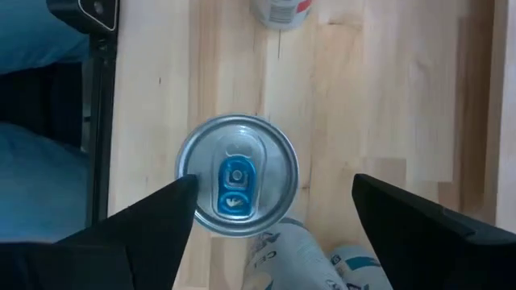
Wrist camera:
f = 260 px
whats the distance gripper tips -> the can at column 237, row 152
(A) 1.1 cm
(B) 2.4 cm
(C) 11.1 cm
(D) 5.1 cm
B
